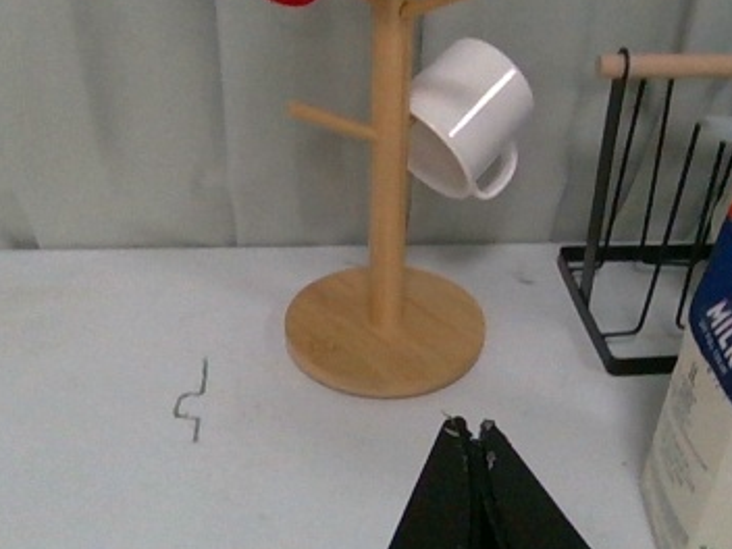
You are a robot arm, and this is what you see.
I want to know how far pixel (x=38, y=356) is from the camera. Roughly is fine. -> Roughly 0.51 meters
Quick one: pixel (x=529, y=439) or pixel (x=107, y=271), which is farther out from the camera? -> Pixel (x=107, y=271)
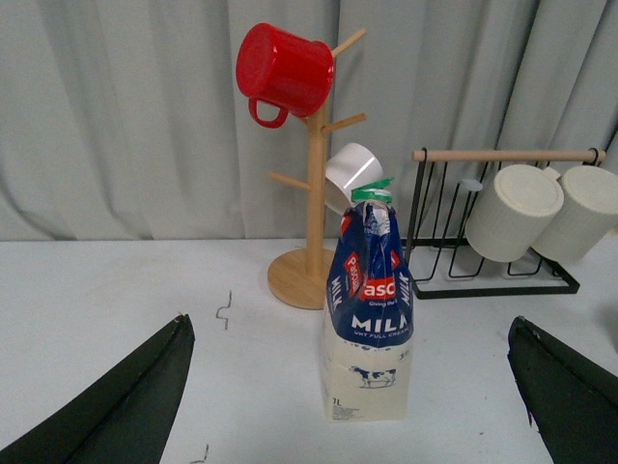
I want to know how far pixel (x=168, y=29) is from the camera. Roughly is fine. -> Roughly 0.42 meters
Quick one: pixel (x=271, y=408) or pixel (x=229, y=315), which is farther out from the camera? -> Pixel (x=229, y=315)
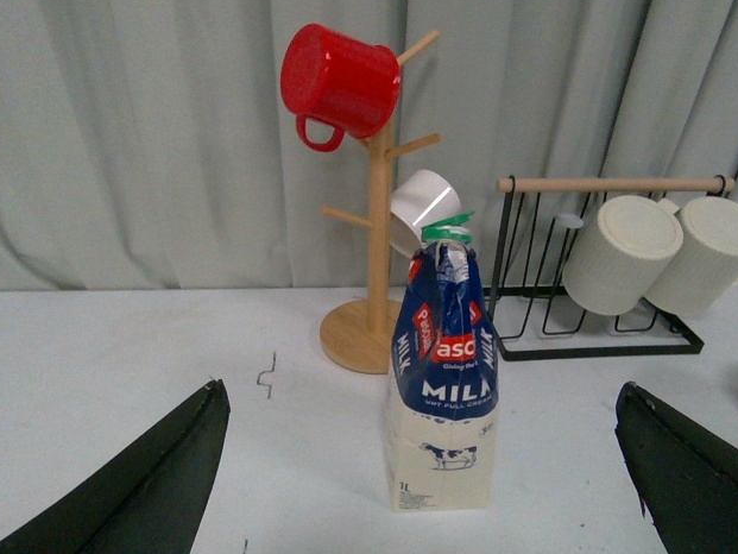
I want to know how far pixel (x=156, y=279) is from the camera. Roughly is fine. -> Roughly 0.60 meters
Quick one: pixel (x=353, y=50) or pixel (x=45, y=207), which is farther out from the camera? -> Pixel (x=45, y=207)
